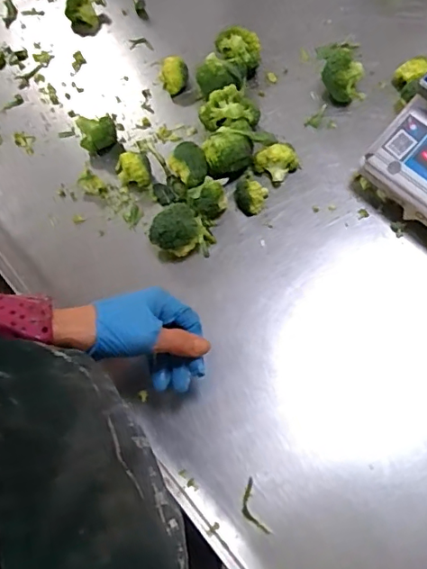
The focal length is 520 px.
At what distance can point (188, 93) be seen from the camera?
679mm

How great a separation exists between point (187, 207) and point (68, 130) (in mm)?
223

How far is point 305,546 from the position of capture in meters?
0.509

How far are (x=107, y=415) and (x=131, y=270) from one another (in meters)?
0.313

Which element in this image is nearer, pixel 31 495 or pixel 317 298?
pixel 31 495

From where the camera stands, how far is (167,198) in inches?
24.67

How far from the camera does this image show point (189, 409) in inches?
22.24

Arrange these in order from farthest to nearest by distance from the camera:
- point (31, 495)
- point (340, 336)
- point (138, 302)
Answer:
point (340, 336) → point (138, 302) → point (31, 495)

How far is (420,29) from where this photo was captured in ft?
2.219

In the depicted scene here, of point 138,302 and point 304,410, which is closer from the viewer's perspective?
point 138,302

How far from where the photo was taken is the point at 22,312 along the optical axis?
1.473 feet

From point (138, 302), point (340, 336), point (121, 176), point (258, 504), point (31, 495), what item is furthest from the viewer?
point (121, 176)

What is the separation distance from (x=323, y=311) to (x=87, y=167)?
344mm

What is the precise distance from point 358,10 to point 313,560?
27.18 inches

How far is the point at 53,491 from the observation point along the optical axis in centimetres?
24.6

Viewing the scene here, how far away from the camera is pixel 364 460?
0.523 m

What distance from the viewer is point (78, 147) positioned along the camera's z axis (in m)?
0.668

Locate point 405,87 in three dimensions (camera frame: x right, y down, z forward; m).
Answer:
(0.246, -0.252, 0.633)

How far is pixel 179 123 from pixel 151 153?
54mm

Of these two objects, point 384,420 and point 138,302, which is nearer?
point 138,302

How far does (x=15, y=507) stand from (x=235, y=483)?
1.151 ft

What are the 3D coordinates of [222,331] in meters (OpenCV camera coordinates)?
(0.011, 0.050, 0.576)

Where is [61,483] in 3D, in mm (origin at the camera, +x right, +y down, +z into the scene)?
(-69, 90, 254)
